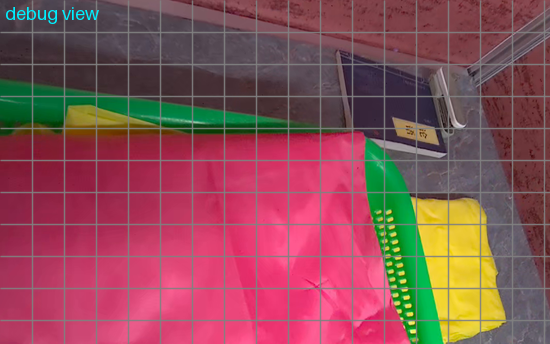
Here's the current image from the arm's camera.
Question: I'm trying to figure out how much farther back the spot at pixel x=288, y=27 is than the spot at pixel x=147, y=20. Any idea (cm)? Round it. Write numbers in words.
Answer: ten centimetres

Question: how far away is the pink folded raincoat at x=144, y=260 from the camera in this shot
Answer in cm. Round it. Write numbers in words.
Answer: twenty centimetres

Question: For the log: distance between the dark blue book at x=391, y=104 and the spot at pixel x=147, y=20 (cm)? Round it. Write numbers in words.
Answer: thirty-two centimetres

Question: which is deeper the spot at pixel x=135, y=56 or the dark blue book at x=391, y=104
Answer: the dark blue book at x=391, y=104

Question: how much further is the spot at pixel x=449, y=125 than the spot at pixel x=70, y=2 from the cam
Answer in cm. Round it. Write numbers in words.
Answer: sixteen centimetres

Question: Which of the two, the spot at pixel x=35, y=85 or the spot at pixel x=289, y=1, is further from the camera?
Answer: the spot at pixel x=289, y=1

